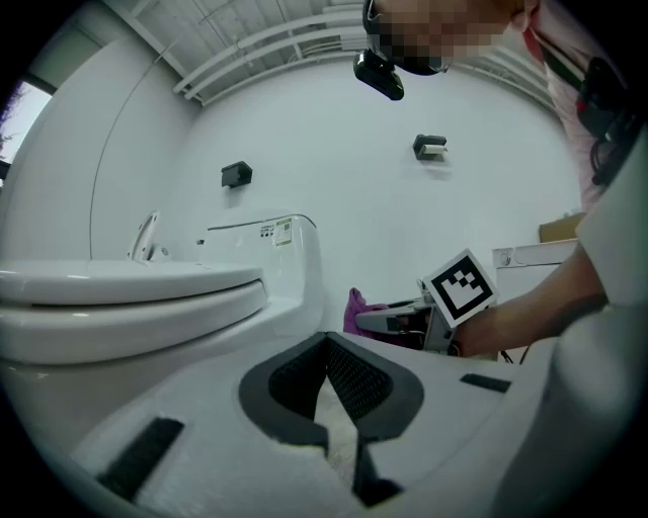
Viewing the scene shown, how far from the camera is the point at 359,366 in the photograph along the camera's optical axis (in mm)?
72

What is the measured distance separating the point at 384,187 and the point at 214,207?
3.483ft

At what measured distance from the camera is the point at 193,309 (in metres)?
0.097

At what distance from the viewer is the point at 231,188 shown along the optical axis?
2.841 feet

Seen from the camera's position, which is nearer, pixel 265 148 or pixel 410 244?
pixel 410 244

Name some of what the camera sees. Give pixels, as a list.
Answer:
- bowl (133,303)

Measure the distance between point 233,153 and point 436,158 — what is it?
1347 mm

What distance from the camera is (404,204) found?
0.660m

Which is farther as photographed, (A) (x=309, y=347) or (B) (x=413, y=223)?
(B) (x=413, y=223)

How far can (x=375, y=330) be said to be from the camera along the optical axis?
0.687 ft

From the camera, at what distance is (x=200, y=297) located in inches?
4.28

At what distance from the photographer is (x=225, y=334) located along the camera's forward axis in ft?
0.416

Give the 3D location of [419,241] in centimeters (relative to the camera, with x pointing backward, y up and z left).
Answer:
(-63.3, 7.8, -43.7)

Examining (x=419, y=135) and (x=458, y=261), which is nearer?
(x=458, y=261)

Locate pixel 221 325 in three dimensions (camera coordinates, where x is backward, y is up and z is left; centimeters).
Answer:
(-12.4, -6.5, 9.9)

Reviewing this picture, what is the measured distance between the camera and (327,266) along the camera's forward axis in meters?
0.701

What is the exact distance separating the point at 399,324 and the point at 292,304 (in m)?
0.196

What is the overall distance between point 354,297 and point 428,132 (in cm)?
109.7
